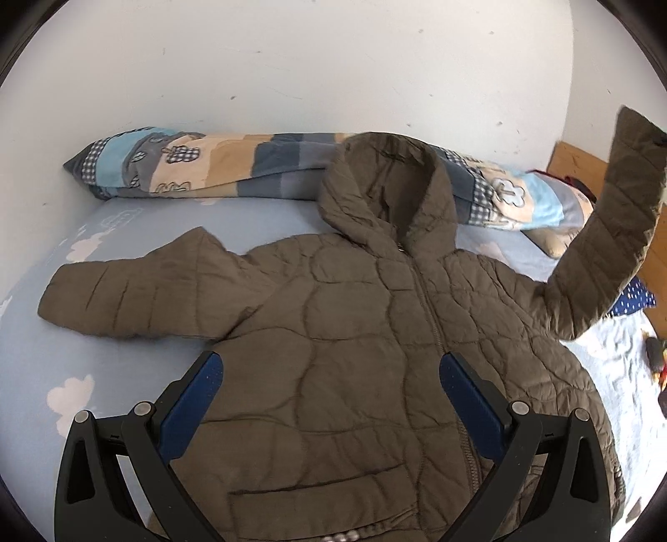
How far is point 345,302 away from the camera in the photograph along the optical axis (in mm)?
304

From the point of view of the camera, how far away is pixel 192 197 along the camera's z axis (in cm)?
57.9

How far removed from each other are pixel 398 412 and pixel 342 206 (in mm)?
341

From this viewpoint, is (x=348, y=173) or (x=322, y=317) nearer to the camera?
(x=322, y=317)

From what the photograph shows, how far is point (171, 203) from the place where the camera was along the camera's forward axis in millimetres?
561

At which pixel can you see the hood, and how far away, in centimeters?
[387, 187], 50.8 centimeters

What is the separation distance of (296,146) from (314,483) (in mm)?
649

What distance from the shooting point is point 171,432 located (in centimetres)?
5.8

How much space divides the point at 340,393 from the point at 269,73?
1061 millimetres

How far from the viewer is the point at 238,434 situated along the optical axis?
165 millimetres

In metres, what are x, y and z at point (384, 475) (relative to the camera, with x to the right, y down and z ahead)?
(0.040, 0.150, 0.153)

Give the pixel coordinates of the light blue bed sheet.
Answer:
(84,367)

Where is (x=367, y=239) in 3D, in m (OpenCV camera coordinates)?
(0.057, -0.063, 0.409)

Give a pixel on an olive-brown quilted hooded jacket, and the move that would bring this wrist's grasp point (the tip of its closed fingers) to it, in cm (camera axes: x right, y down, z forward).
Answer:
(350,333), offset (1.9, 2.2, 13.5)

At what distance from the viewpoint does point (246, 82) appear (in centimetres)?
75.2

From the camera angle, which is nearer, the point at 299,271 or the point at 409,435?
the point at 409,435

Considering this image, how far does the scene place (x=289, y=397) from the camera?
0.199 meters

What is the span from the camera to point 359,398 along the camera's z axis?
206 mm

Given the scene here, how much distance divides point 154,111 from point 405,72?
42.26 inches

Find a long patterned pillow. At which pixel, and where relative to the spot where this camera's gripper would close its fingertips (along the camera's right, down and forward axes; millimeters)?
(200, 166), offset (-326, -313, 405)

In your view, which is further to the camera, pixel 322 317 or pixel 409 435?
pixel 322 317
